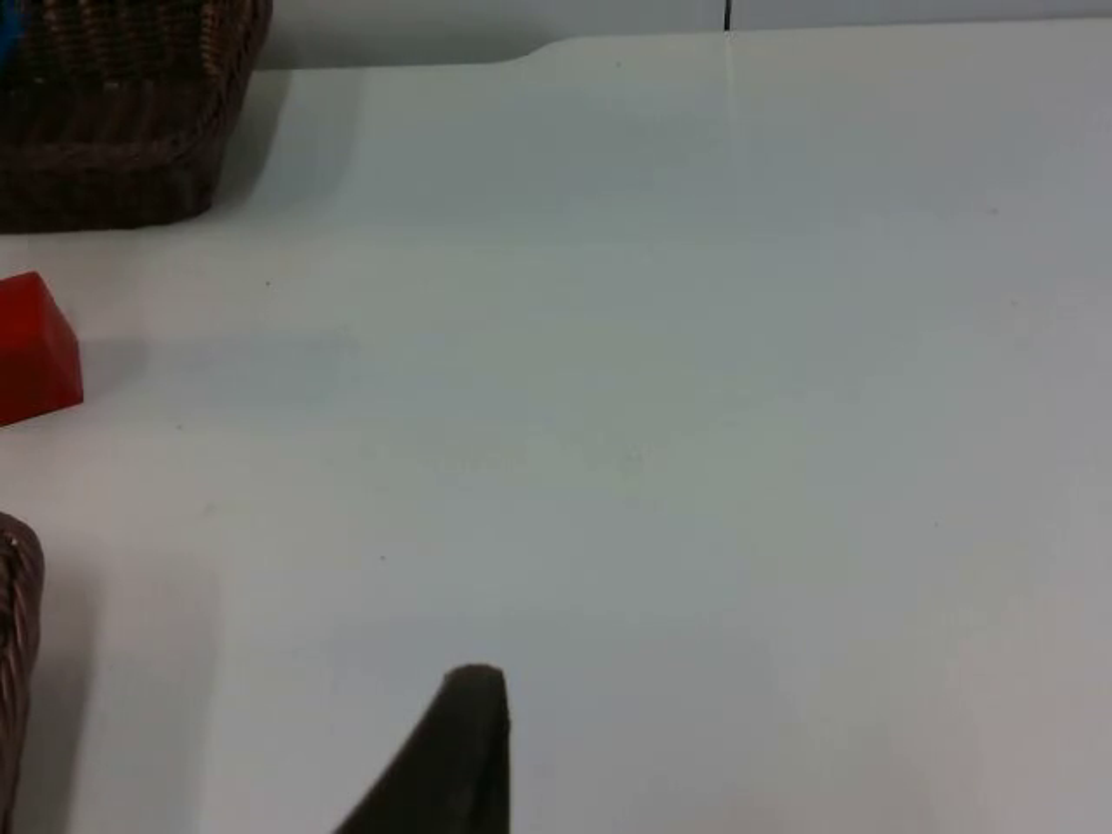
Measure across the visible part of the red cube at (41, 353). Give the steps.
Actual span ~ 6.7 cm
Endpoints: (41, 277), (41, 414)
Span in the image = 414 - 277 = 137 px
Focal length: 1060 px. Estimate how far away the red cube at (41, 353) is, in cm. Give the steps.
Depth = focal length * actual span / span in the image = 1060 * 6.7 / 137 = 51.8 cm
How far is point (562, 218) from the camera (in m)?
0.610
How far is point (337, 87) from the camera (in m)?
0.708
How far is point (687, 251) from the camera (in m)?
0.586
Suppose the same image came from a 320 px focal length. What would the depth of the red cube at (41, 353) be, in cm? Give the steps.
Depth = focal length * actual span / span in the image = 320 * 6.7 / 137 = 15.6 cm
